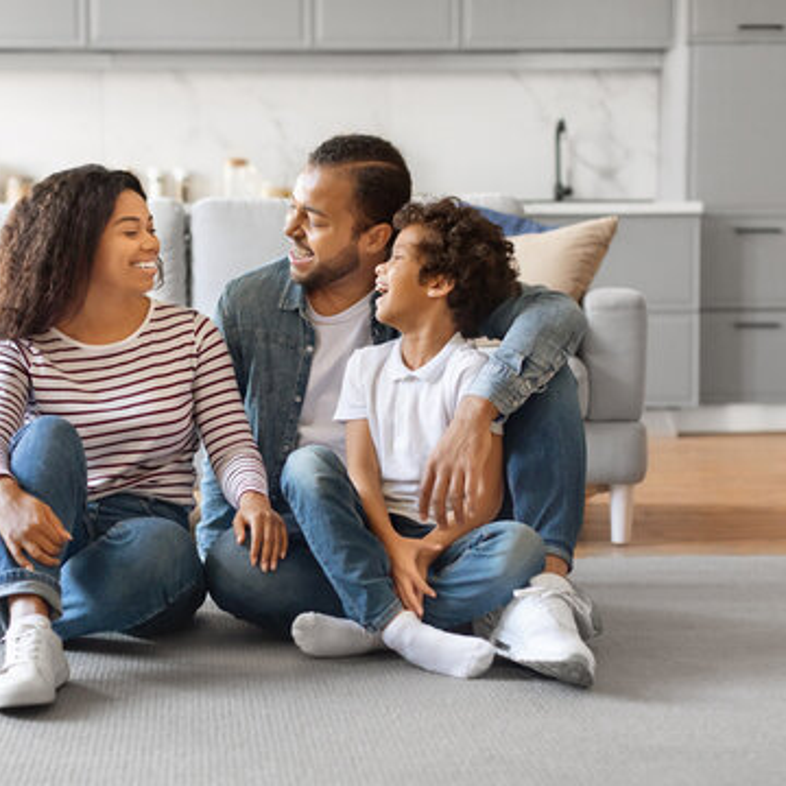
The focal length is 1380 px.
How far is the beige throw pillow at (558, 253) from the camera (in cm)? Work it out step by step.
Edge pixels: (511, 240), (613, 240)
Real size ≈ 23.0 cm
Size in the image = 613 - 511 = 102 px
Distance = focal length × real size / size in the image = 1380 × 23.0 / 102 = 311.2 cm
